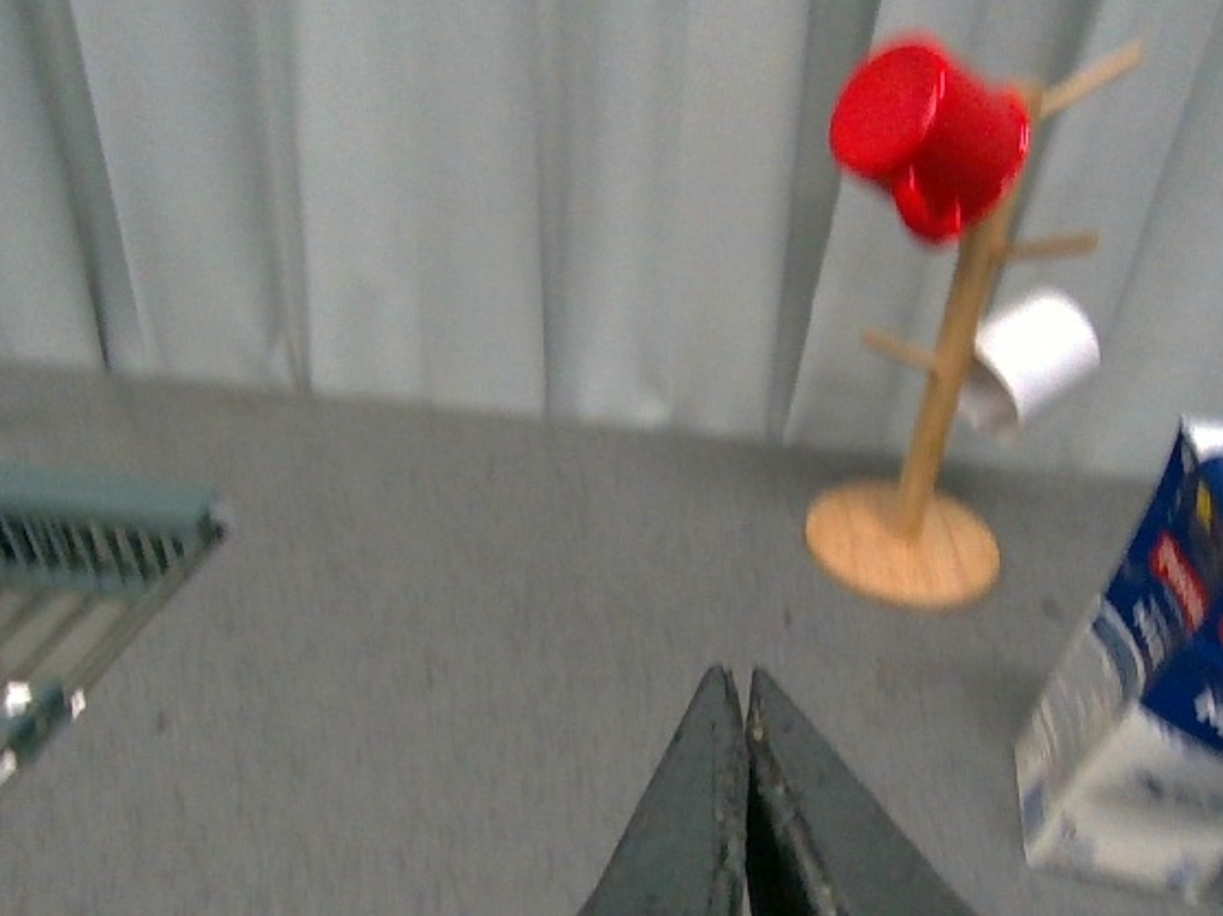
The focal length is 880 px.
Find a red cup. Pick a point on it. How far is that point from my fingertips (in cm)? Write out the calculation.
Where the fingertips would meet: pixel (735, 686), depth ≈ 10.2 cm
Red cup: pixel (921, 130), depth ≈ 38.3 cm
Ahead = object depth - fingertip depth = 38.3 - 10.2 = 28.1 cm
Right of the fingertips ≈ 11.1 cm
Down from the fingertips ≈ -19.3 cm
Straight-line distance = sqrt(ahead^2 + right^2 + down^2) = sqrt(28.1^2 + 11.1^2 + (-19.3)^2) = 35.9 cm
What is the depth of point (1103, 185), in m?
0.566
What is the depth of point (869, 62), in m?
0.409
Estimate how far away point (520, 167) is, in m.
0.616
